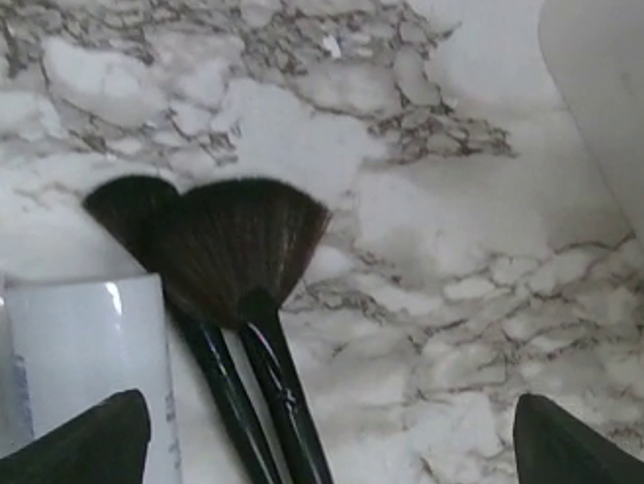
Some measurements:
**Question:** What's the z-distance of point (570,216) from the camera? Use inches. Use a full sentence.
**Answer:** Point (570,216) sits 13.3 in from the camera.

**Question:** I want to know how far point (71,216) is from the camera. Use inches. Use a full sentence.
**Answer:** The estimated depth of point (71,216) from the camera is 10.0 in.

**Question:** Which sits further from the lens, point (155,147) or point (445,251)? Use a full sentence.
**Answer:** Measured from the camera, the farther of point (445,251) and point (155,147) is point (445,251).

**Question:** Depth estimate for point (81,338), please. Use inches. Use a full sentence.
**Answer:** Point (81,338) appears at a camera distance of 8.4 in.

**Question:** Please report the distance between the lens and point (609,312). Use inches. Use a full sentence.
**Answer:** Point (609,312) sits 13.6 in from the camera.

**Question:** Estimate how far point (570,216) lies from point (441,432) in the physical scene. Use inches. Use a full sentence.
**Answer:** The distance separating point (441,432) and point (570,216) is roughly 4.4 in.

